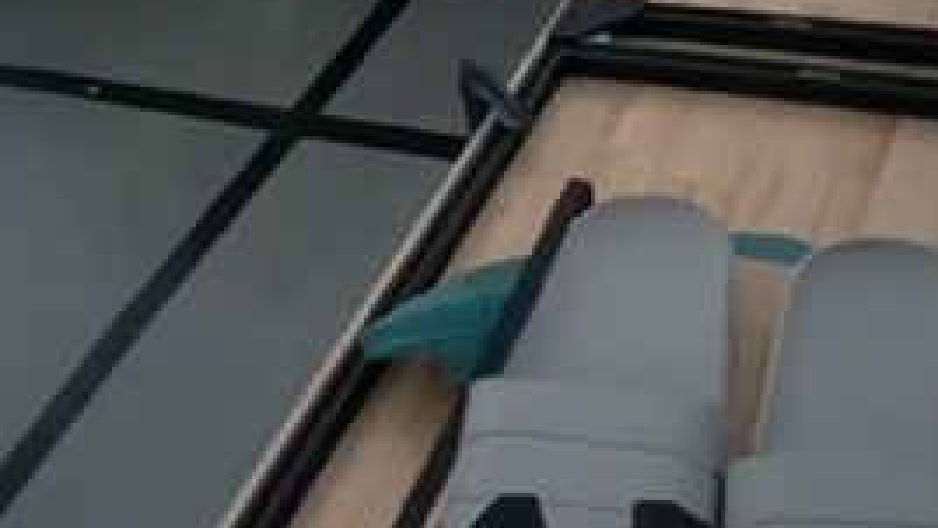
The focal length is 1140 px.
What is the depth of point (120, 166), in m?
2.444
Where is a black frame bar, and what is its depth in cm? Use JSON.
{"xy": [852, 68], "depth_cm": 79.3}
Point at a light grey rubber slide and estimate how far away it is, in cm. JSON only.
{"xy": [596, 421], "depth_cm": 40.0}
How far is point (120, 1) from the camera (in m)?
2.906
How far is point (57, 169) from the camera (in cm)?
247.5
